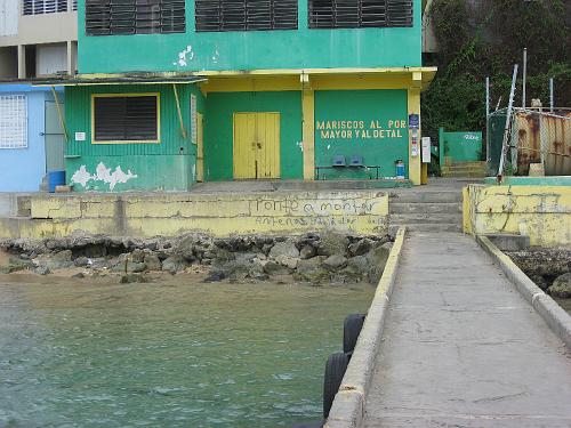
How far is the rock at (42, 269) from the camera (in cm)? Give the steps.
Edges: (35, 270), (50, 270)
Real size ≈ 34.2 cm
Apparent size = 50 − 35 = 15 px
Focal length ≈ 810 px
Depth = focal length × real size ÷ apparent size = 810 × 34.2 ÷ 15 = 1846.8 cm
